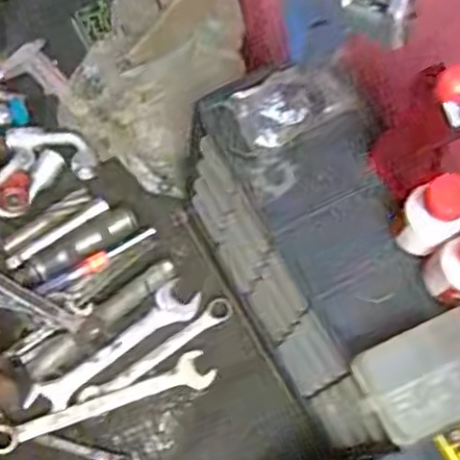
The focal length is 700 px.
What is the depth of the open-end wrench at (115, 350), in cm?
70.6
